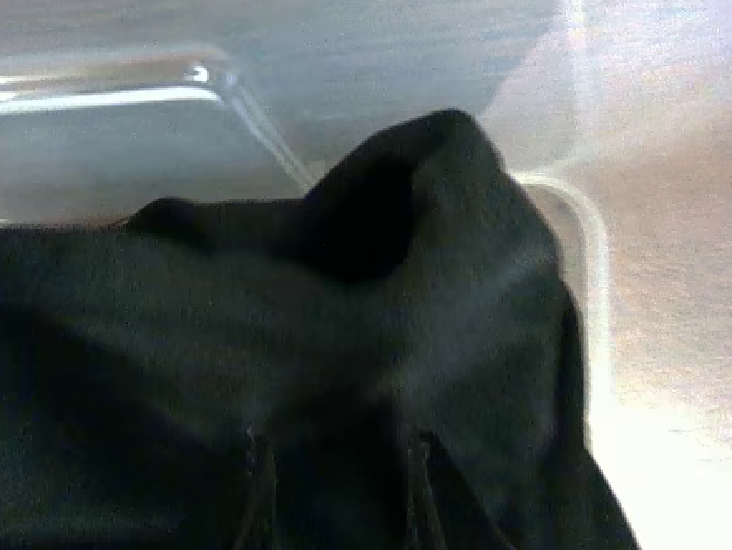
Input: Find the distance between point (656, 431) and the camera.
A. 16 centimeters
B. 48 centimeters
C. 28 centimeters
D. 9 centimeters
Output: A. 16 centimeters
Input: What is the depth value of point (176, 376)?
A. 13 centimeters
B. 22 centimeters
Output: A. 13 centimeters
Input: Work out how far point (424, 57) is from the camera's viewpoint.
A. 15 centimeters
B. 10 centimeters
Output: A. 15 centimeters
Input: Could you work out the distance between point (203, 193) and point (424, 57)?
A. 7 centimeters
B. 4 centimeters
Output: A. 7 centimeters
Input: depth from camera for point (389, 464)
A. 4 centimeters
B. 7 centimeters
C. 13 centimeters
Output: C. 13 centimeters
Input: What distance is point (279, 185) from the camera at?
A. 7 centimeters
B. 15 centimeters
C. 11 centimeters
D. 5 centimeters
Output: B. 15 centimeters
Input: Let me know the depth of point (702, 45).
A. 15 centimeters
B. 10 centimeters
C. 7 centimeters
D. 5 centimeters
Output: A. 15 centimeters
